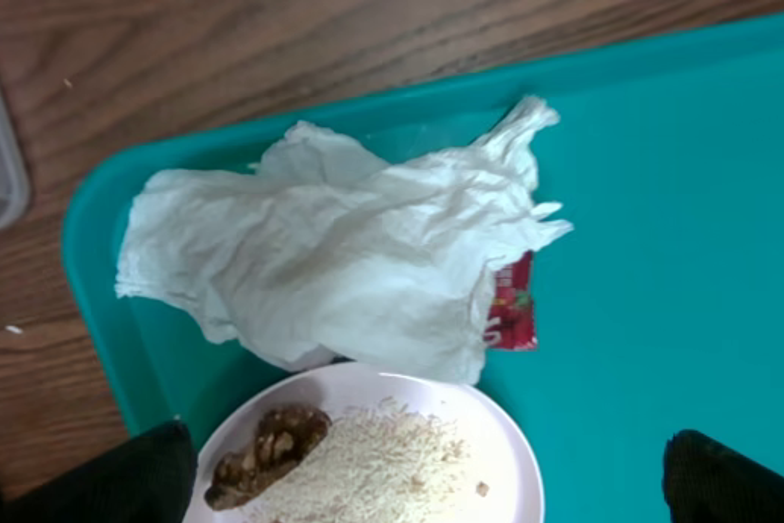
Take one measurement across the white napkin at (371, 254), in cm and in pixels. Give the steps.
Real span ≈ 21.0 cm
Edge pixels: (117, 283), (565, 233)
Span in pixels = √((565 - 117)² + (283 - 233)²) = 451 px
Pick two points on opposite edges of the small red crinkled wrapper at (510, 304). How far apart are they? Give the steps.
Real span ≈ 3.9 cm
Edge pixels: (510, 266), (510, 349)
Span in pixels = 349 - 266 = 83 px
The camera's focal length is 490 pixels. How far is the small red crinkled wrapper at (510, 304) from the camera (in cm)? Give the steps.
Distance = focal length · real span / span in pixels = 490 · 3.9 / 83 = 23.0 cm
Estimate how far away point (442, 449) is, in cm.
26.6
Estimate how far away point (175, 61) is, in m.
0.22
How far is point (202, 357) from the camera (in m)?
0.24
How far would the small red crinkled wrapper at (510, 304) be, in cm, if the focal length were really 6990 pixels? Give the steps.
Distance = focal length · real span / span in pixels = 6990 · 3.9 / 83 = 328.4 cm
